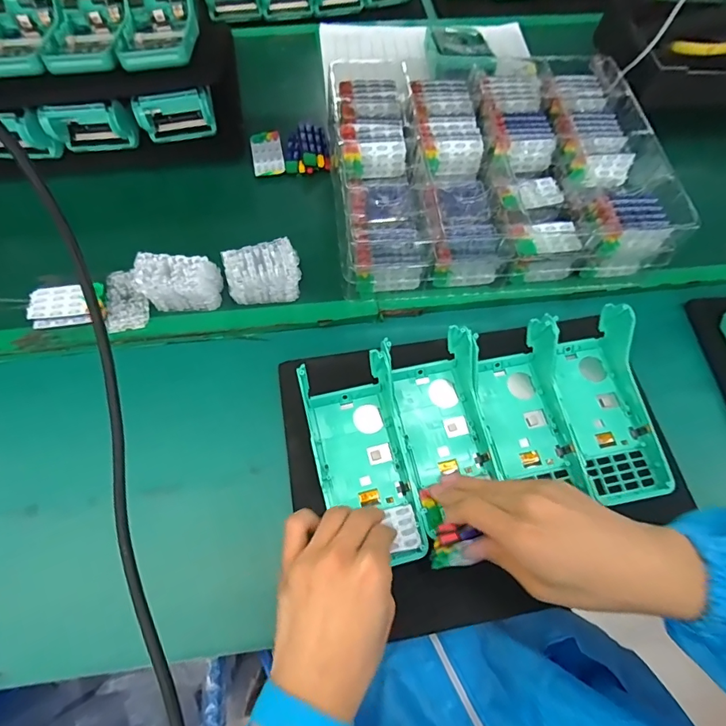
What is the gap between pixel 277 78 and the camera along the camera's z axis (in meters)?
0.603

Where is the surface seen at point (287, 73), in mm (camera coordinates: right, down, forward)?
(-105, -401, 605)

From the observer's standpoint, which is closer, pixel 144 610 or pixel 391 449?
pixel 144 610

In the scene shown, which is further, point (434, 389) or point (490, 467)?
point (434, 389)

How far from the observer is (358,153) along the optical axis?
45.7 centimetres

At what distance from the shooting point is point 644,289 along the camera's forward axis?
47.3cm

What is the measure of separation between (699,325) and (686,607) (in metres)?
0.326

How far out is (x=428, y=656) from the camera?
1.355 ft

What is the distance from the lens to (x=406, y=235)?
445mm

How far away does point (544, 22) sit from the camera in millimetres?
623

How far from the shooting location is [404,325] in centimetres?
49.0

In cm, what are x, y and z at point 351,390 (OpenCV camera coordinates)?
(-1.1, 2.6, 41.0)

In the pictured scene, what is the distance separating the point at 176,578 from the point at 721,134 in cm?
90.4

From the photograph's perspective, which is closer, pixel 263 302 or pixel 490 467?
pixel 490 467

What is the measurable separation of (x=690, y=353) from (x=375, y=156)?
0.396 meters

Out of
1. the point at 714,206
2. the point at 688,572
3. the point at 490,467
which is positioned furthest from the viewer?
the point at 714,206

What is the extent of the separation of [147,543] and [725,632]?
44.9 centimetres

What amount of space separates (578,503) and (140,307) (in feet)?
1.371

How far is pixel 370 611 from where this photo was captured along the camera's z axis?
0.877ft

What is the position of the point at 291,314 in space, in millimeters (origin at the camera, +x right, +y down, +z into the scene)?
(-73, -50, 447)

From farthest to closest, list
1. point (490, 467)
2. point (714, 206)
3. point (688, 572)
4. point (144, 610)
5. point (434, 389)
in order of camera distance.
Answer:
1. point (714, 206)
2. point (434, 389)
3. point (490, 467)
4. point (688, 572)
5. point (144, 610)

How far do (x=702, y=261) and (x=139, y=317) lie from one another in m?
0.777

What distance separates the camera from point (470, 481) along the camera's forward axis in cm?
35.1
